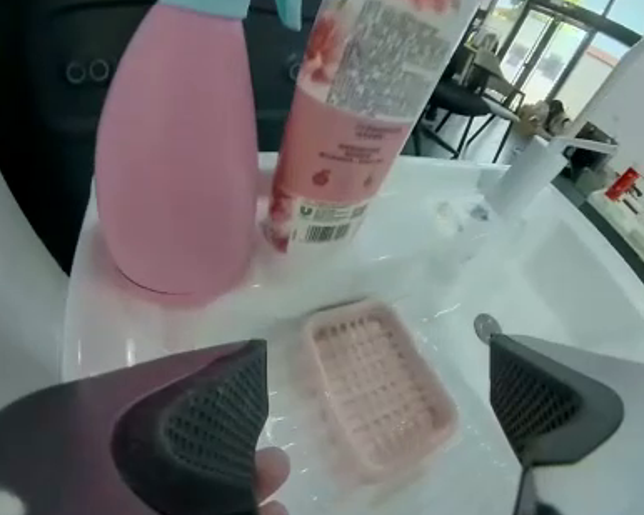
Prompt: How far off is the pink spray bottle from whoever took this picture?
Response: Seen from the camera, the pink spray bottle lies at a depth of 86mm.

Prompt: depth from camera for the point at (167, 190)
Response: Seen from the camera, the point at (167, 190) lies at a depth of 94mm.

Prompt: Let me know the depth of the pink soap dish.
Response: Seen from the camera, the pink soap dish lies at a depth of 176mm.

